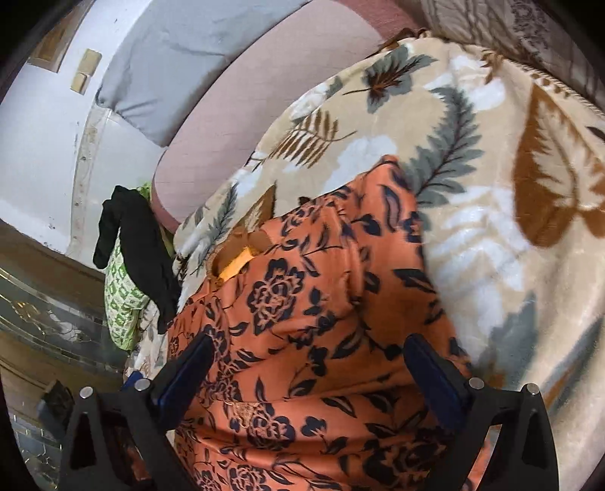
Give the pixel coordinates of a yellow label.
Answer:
(235, 266)

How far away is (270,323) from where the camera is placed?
0.699 ft

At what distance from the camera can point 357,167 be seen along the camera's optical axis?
240mm

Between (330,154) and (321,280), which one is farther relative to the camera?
(330,154)

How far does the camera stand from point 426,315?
0.128 metres

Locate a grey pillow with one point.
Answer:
[182,49]

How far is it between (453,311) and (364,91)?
0.327 meters

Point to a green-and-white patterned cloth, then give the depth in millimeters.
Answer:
[121, 298], 536 millimeters

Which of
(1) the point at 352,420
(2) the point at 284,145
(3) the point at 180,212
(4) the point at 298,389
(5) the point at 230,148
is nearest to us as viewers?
(1) the point at 352,420

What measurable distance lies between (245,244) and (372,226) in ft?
0.632

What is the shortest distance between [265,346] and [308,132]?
31.3 centimetres

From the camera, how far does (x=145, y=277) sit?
50.0 centimetres

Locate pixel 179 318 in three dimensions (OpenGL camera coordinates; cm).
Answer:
(-23.7, -10.0, -38.3)

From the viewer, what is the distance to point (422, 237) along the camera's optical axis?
164mm

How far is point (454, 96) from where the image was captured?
0.167 m

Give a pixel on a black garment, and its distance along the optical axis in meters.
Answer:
(144, 242), 0.519 meters

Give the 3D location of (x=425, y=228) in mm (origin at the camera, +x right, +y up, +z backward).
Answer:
(94, 29, -165)

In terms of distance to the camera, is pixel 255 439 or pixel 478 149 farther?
pixel 255 439

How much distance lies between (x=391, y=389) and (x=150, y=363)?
2.295 feet

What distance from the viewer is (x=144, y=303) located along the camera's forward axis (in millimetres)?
574

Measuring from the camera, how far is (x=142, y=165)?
65.0 centimetres

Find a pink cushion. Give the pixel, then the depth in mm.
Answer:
(265,94), 343 mm
